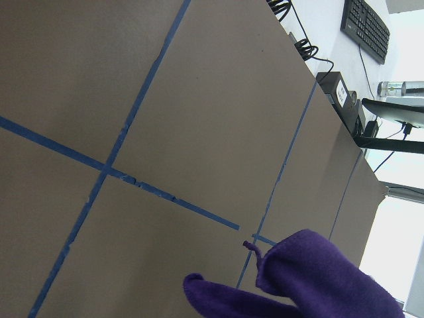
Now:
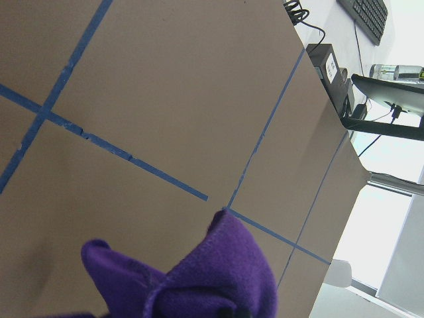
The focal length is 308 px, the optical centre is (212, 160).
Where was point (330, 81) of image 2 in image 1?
[342, 105]
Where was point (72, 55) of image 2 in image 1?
[127, 118]
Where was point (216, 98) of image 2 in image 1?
[242, 137]
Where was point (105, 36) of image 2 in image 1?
[151, 99]
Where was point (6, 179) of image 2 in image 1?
[78, 229]
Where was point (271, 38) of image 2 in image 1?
[287, 77]
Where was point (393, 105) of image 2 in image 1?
[403, 122]
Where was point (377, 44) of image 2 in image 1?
[382, 63]
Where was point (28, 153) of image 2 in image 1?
[94, 204]
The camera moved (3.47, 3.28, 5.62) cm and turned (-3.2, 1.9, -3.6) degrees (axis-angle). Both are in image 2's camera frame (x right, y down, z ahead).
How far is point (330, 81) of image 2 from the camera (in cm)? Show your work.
Same point in image 1: (342, 105)
Lens distortion: small
Corrected for the turn = (342, 105) rotated by (3.2, -1.9, 3.6) degrees = (335, 96)
Parallax in y = 96 − 81 = 15 px
Pixels from centre = 96 − 160 = -64 px
Depth = (focal length × move down − pixels from centre × move ahead) ÷ parallax = (308 × 3.28 − (-64) × 5.62) ÷ 15 = (1010.24 − (-359.68)) ÷ 15 = 1369.92 ÷ 15 = 91.3 cm
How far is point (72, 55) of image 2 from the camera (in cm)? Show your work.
Same point in image 1: (127, 118)
Lens distortion: small
Corrected for the turn = (127, 118) rotated by (3.2, -1.9, 3.6) degrees = (118, 94)
Parallax in x = 118 − 72 = 46 px
Pixels from centre = 118 − 212 = -94 px
Depth = (focal length × move right − pixels from centre × move ahead) ÷ parallax = (308 × 3.47 − (-94) × 5.62) ÷ 46 = (1068.76 − (-528.28)) ÷ 46 = 1597.04 ÷ 46 = 34.7 cm
